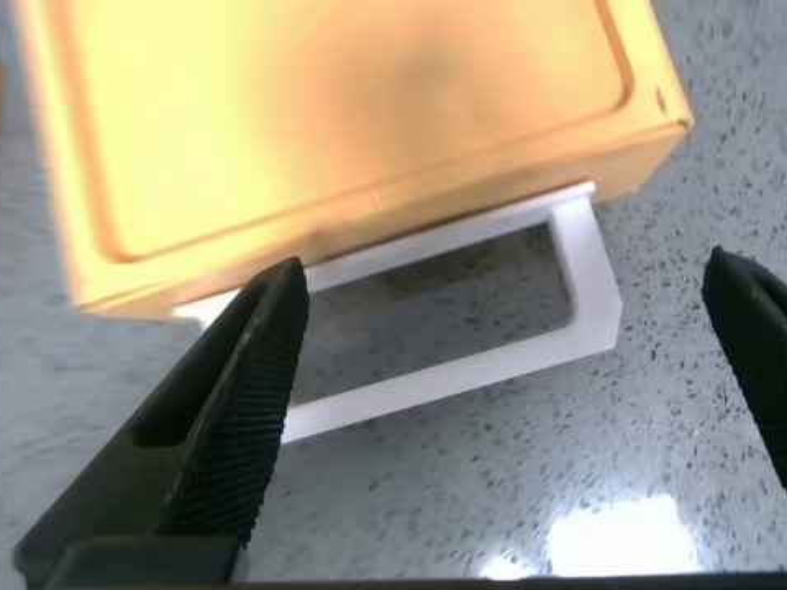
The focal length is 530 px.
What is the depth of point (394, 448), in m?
0.226
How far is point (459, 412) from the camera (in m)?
0.225
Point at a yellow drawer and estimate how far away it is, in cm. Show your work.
Pixel: (343, 140)
Edge pixels: (45, 158), (663, 158)
Size in pixels = 663 - 45 = 618 px
True size ≈ 20.4 cm
Distance from the camera = focal length * true size / size in pixels = 530 * 20.4 / 618 = 17.5 cm
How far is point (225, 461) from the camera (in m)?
0.076
